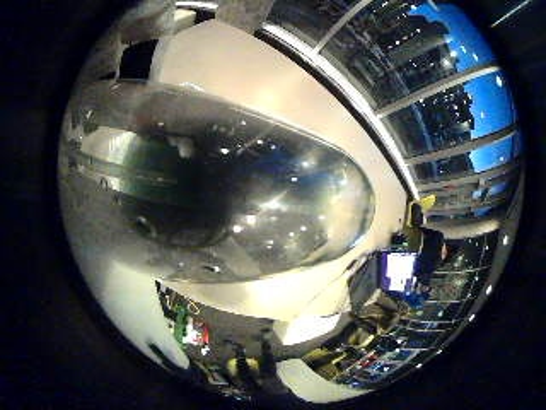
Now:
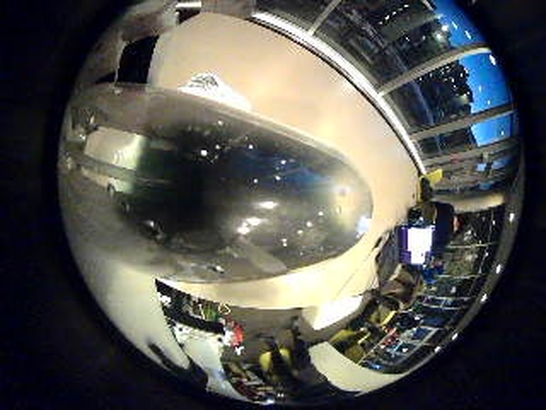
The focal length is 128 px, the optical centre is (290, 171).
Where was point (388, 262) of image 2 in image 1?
[362, 286]
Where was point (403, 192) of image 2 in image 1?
[388, 217]
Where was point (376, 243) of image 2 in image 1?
[349, 265]
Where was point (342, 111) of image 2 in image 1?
[325, 129]
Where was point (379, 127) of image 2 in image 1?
[366, 148]
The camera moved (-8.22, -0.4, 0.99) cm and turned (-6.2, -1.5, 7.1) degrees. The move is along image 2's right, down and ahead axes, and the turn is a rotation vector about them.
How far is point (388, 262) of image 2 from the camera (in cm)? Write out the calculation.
In image 1: (362, 286)
Lens distortion: too large to triangulate
Estimated depth ≈ 50.6 cm
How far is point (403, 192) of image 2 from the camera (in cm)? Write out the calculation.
In image 1: (388, 217)
Lens distortion: too large to triangulate
Estimated depth ≈ 66.7 cm
